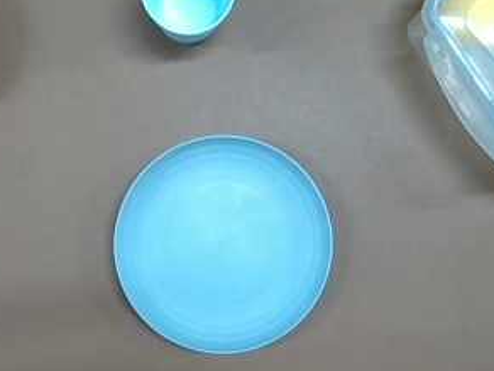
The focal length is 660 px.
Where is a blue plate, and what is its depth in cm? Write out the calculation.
Location: (222, 243)
Opposite edges: (114, 244), (332, 244)
Size in pixels = 332 − 114 = 218 px
Physical size ≈ 20.0 cm
Depth = focal length × physical size ÷ size in pixels = 660 × 20.0 ÷ 218 = 60.6 cm
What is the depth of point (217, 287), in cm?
61.4
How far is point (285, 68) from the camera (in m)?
0.592
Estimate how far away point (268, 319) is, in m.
0.615
